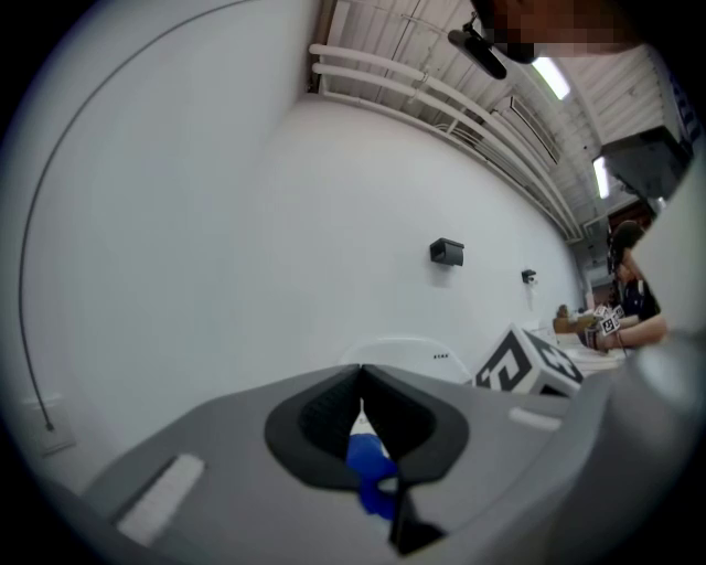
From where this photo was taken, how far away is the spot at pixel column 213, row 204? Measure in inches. 19.9 inches.
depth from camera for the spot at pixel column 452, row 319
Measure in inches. 32.0 inches.
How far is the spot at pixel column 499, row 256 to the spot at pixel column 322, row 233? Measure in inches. 52.3 inches.
